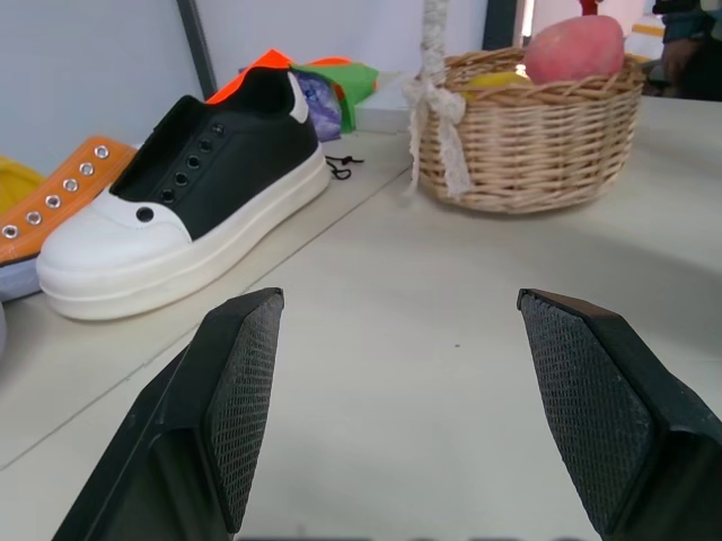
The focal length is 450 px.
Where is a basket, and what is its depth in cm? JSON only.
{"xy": [545, 147], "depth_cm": 33.4}
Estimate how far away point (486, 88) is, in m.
0.323
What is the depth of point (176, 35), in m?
0.887
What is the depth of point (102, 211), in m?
0.315
